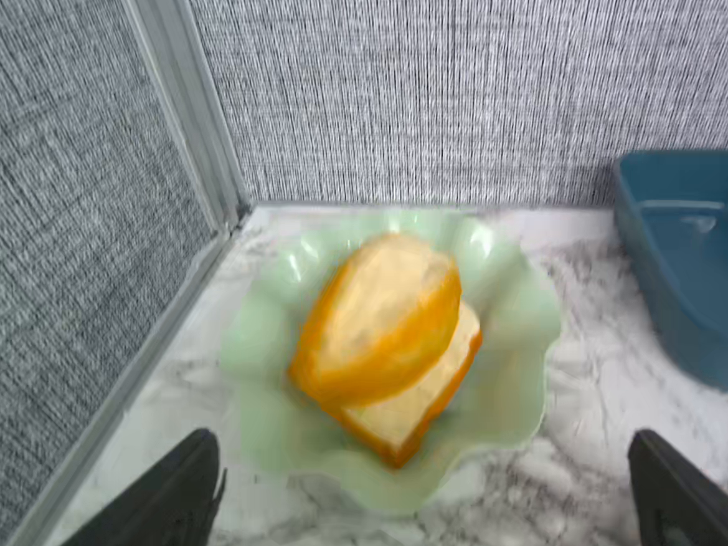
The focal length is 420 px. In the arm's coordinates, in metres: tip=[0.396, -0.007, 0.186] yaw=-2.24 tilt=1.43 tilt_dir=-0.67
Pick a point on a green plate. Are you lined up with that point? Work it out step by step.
Green plate: at (294, 440)
Where the gripper would land, going straight down: below the image
Gap right in the image: about -0.067 m
Gap up in the image: about 0.072 m
Image right, in the arm's axes = (cos(yaw), sin(yaw)) = (cos(-2.24), sin(-2.24)) = (-0.620, -0.784)
Image up, in the arm's axes = (-sin(yaw), cos(yaw)) = (0.784, -0.620)
Move = gap right * image right + gap up * image up = -0.067 * (-0.620, -0.784) + 0.072 * (0.784, -0.620) = (0.098, 0.008) m
New position = tip + move = (0.396, -0.007) + (0.098, 0.008) = (0.494, 0.001) m
Length of the move = sqrt(0.098^2 + 0.008^2) = 0.098 m
Lined up (within 0.02 m)? 0.098 >= 0.02, so no
